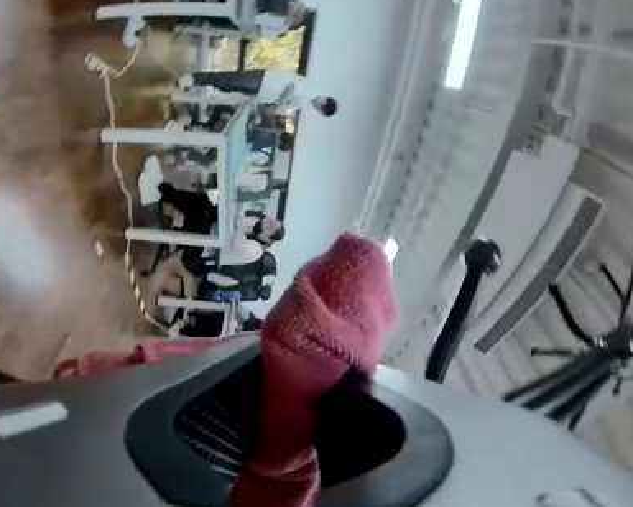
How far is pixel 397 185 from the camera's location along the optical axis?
353.8cm

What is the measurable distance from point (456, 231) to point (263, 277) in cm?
177.2

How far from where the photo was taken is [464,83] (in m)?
2.140

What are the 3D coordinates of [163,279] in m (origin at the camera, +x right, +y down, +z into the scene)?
(-1.522, 0.292, 2.241)

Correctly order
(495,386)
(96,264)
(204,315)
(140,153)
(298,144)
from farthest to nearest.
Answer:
(298,144)
(204,315)
(495,386)
(140,153)
(96,264)

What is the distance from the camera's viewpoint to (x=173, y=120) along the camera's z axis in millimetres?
1883

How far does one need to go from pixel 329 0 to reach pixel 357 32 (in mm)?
531

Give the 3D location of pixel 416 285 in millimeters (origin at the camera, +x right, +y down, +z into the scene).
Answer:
(1094, 364, 2659)

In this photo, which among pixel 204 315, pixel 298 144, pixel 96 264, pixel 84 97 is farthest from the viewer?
pixel 298 144

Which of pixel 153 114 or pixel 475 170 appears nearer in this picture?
pixel 153 114

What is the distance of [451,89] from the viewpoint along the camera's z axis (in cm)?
236.5

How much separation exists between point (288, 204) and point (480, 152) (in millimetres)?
2828

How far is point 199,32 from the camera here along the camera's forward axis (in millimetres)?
1458

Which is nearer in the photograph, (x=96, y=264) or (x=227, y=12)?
(x=227, y=12)

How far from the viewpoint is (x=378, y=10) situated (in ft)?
7.245

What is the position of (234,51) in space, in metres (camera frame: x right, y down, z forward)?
(-1.057, -2.631, 2.511)

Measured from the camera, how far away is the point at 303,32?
2.478 meters

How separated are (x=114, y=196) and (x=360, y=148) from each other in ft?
10.463

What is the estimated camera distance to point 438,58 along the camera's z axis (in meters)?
2.275

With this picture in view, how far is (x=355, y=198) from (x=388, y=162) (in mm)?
1209

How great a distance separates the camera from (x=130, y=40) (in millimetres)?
893

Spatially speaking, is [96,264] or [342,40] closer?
[96,264]

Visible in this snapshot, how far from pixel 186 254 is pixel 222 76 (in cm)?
178.2
